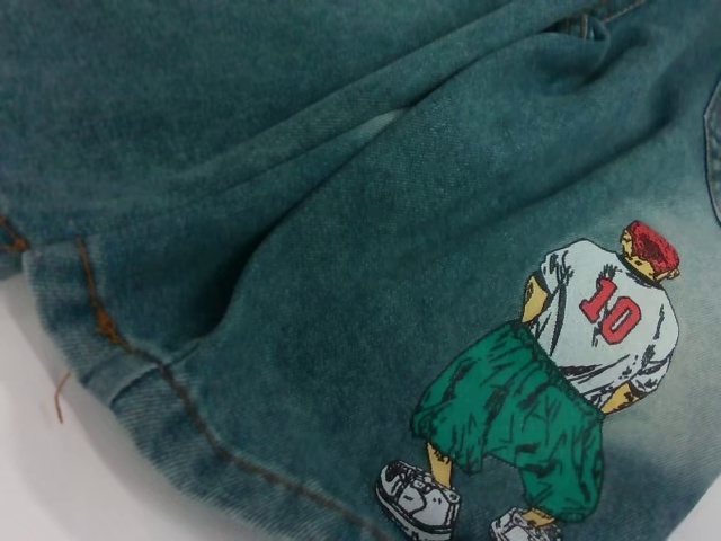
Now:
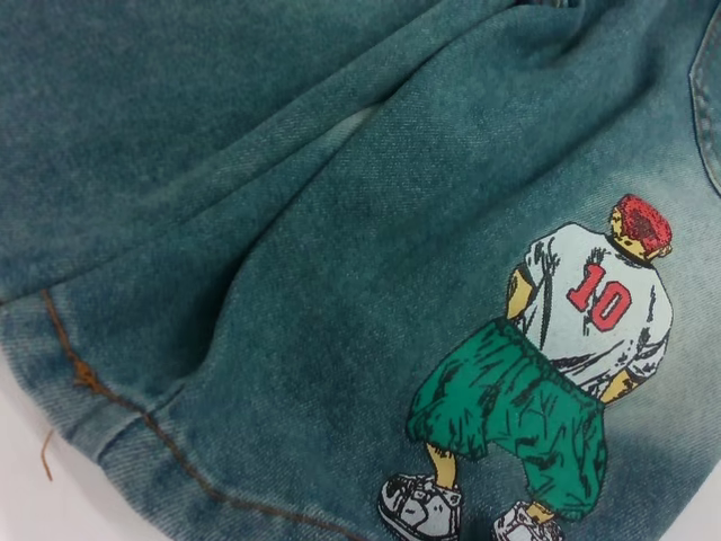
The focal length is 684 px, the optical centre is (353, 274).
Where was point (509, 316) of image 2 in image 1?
[524, 319]
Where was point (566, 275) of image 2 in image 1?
[579, 286]
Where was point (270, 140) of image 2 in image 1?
[306, 127]
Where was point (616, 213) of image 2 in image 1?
[627, 235]
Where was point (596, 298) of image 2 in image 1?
[607, 311]
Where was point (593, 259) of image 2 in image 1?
[605, 275]
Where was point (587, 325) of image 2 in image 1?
[596, 336]
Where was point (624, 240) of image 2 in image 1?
[635, 260]
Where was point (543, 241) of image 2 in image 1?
[557, 253]
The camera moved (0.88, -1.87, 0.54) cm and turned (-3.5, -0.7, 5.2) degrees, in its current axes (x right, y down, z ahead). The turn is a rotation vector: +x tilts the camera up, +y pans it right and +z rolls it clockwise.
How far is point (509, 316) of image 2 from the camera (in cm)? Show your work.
In image 1: (524, 319)
Lens distortion: small
With the camera's turn undone = (524, 319) rotated by (3.5, 0.7, -5.2) degrees = (534, 261)
Disparity in y = 261 - 316 = -55 px
Pixels from centre = 261 - 274 = -13 px
Depth = (focal length * move down - pixels from centre * move ahead) / disparity = (684 * (-1.87) - (-13) * 0.54) / (-55) = (-1279.08 - (-7.02)) / (-55) = -1272.06 / (-55) = 23.1 cm
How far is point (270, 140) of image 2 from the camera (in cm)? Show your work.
In image 1: (306, 127)
Lens distortion: small
With the camera's turn undone = (306, 127) rotated by (3.5, 0.7, -5.2) degrees = (299, 87)
Disparity in y = 87 - 140 = -53 px
Pixels from centre = 87 - 274 = -187 px
Depth = (focal length * move down - pixels from centre * move ahead) / disparity = (684 * (-1.87) - (-187) * 0.54) / (-53) = (-1279.08 - (-100.98)) / (-53) = -1178.1 / (-53) = 22.2 cm
